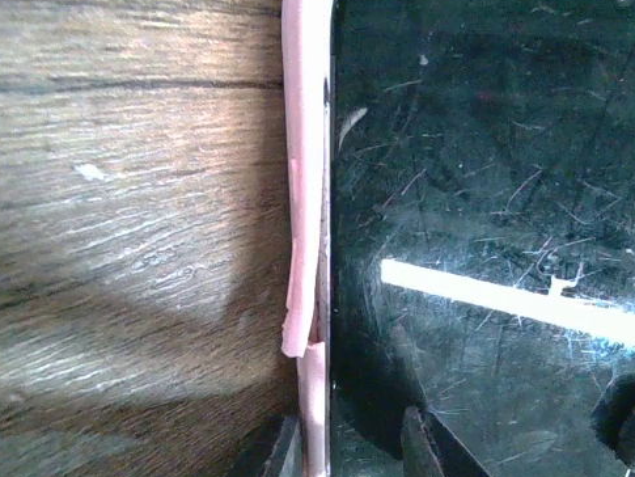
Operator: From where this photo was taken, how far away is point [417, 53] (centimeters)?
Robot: 7.4cm
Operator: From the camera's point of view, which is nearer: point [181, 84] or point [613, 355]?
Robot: Point [181, 84]
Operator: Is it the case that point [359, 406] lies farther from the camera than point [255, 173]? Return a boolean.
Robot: True
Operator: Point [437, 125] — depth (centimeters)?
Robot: 7.7cm
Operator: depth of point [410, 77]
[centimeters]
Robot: 7.5cm
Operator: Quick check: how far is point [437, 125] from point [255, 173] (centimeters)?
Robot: 2.8cm
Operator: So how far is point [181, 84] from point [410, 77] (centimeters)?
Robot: 3.2cm
